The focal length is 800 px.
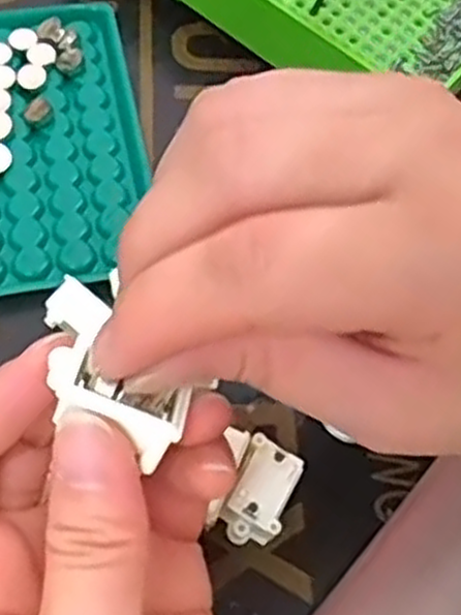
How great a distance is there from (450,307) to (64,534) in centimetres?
8.5

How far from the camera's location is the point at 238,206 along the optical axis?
0.464 feet

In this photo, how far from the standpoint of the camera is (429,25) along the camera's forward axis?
0.332 meters

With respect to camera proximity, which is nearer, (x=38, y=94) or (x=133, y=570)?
(x=133, y=570)

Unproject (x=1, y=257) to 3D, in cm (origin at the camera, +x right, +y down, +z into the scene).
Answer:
(-8.0, -1.7, 27.6)

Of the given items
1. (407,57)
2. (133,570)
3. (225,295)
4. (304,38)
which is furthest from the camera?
(407,57)

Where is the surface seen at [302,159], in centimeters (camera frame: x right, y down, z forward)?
(1.3, -2.6, 14.0)

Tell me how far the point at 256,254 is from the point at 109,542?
0.065 meters

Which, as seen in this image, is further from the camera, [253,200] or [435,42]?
[435,42]

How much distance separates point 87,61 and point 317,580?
208 mm

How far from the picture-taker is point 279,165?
0.140 m

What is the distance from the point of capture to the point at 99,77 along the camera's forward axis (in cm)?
31.3

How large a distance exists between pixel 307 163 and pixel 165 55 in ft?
0.682

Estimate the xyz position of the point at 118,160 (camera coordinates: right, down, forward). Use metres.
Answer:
(-0.042, -0.055, 0.297)

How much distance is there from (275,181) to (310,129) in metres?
0.013

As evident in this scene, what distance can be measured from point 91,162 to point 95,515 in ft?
0.549

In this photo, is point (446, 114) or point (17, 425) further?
point (17, 425)

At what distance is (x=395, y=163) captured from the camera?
13.8 cm

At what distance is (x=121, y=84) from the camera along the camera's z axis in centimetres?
31.2

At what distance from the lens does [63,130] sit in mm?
300

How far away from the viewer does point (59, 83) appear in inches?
12.09

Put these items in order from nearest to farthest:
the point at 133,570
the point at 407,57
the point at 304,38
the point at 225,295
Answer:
the point at 225,295 → the point at 133,570 → the point at 304,38 → the point at 407,57

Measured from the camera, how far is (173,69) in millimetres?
324
